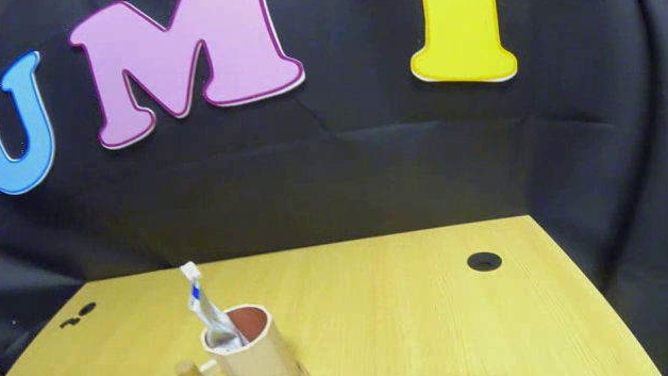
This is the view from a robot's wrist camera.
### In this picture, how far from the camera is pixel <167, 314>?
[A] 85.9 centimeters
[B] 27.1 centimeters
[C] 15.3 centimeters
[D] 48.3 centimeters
D

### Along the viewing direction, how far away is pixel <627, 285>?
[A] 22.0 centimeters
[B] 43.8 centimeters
B

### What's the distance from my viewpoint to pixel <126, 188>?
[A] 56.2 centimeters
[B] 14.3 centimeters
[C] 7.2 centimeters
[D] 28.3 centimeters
A

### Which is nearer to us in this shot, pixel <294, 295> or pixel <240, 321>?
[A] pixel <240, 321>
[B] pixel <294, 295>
A

